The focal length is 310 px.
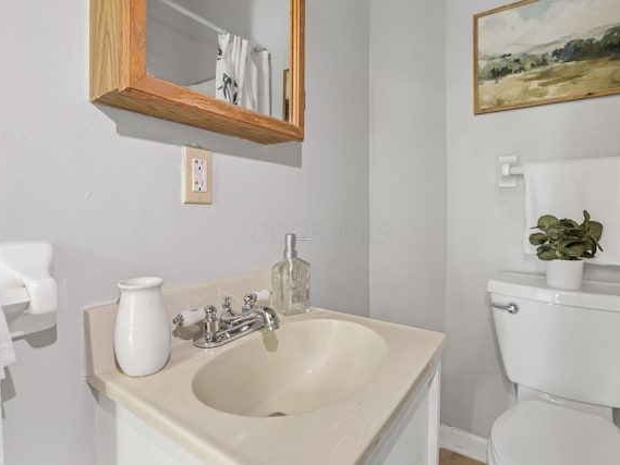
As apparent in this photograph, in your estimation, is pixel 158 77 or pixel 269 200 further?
pixel 269 200

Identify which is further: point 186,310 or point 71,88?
point 186,310

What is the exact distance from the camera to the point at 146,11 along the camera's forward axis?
1.75 ft

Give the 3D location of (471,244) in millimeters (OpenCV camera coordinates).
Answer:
(693, 51, 1323)

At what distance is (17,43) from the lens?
18.4 inches

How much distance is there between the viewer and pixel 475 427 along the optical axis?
1322 mm

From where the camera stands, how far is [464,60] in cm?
133

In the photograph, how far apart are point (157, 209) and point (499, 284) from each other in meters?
1.10

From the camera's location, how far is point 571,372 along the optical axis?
3.20ft

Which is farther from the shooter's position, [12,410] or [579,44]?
[579,44]

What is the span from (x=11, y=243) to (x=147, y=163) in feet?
0.79

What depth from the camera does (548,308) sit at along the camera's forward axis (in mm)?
988

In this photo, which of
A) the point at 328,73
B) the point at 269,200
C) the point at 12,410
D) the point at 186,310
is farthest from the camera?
the point at 328,73

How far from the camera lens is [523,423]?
887mm

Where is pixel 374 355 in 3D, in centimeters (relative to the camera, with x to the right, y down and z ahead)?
(14, 27, 67)

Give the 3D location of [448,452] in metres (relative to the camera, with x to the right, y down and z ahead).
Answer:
(0.60, 0.96, 1.35)

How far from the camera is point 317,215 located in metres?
1.05

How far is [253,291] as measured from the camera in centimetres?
80

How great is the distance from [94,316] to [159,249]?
6.1 inches

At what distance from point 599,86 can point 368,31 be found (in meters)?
0.88

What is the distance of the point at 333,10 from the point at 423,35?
41 centimetres

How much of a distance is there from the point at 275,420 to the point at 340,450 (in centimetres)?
10

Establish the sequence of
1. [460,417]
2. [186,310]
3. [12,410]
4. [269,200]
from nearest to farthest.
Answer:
1. [12,410]
2. [186,310]
3. [269,200]
4. [460,417]
